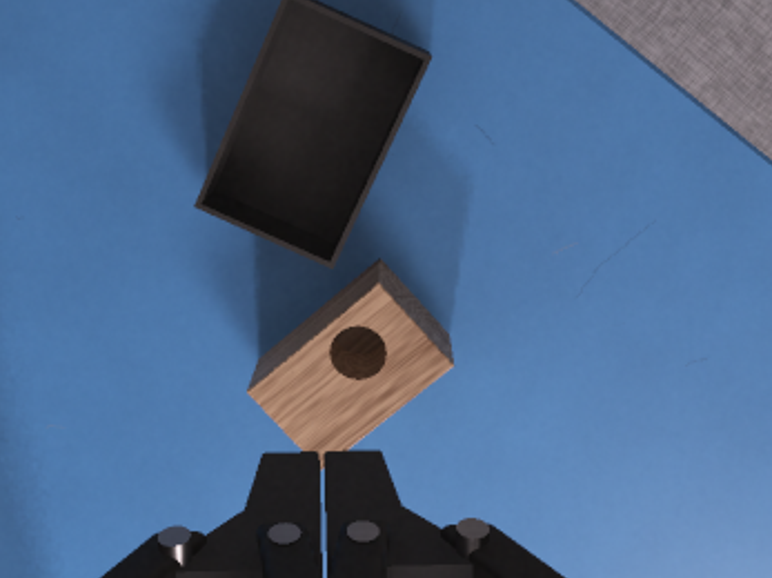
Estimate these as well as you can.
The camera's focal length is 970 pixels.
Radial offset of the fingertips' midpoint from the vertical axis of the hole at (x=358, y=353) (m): 0.06 meters
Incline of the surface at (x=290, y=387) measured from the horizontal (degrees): 0 degrees
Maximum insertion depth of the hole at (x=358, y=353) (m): 0.03 meters
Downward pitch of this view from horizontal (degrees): 72 degrees
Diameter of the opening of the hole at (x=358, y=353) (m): 0.02 meters
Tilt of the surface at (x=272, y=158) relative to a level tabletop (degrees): 0 degrees
